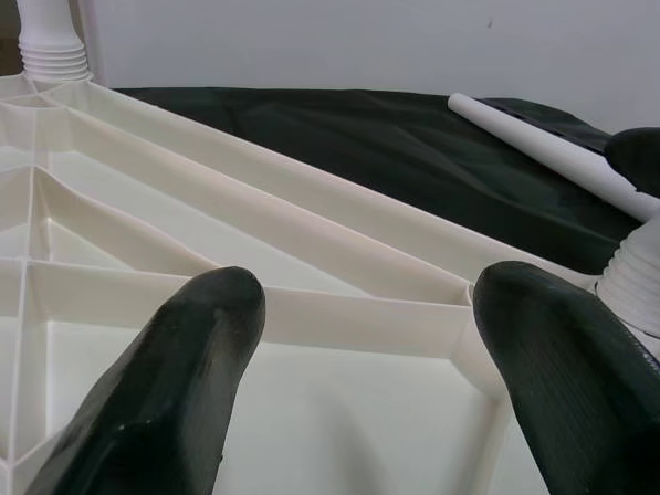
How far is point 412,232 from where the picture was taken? 26.1 cm.
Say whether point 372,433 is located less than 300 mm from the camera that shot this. Yes.
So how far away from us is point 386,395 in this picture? 18.1 cm.
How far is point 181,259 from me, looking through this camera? 21.8 cm.
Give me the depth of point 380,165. 40.1 cm.
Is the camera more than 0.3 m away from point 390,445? No.
